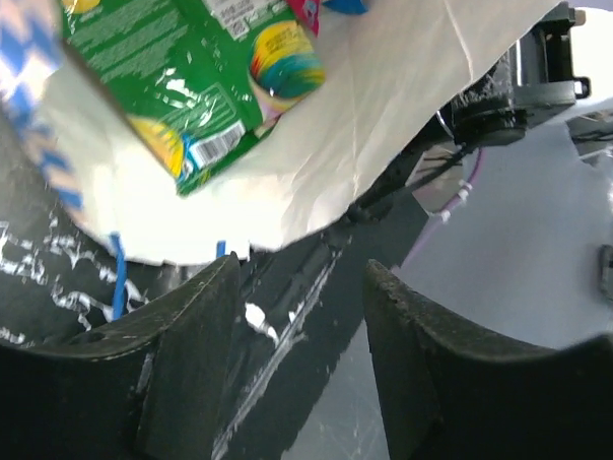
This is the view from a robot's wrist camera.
If the picture stays fixed, which way must the frame move to put the green snack packet at (203, 56) in the centre, left or right? Format: JSON
Answer: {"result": "left"}
Does the green snack packet at (203, 56) fall inside the right half of the frame? Format: JSON
Answer: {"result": "no"}
